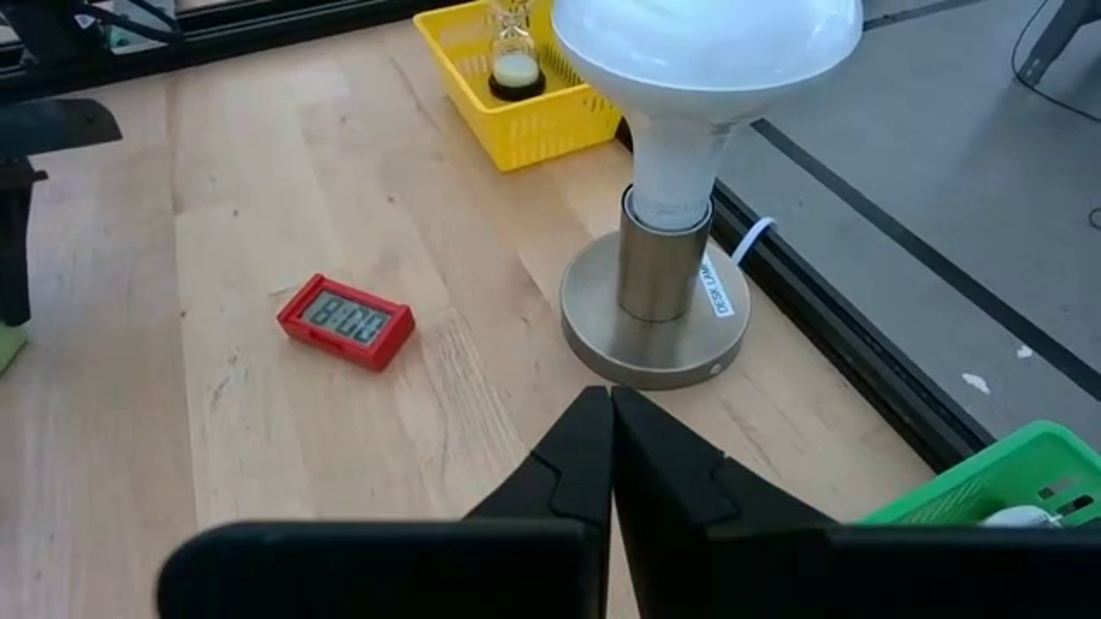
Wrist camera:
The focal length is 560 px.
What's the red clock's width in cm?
about 3.5 centimetres
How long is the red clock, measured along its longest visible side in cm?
about 6.5 centimetres
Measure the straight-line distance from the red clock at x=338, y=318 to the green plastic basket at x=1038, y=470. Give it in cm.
about 30.5 centimetres
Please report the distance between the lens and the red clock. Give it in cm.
about 29.0 centimetres
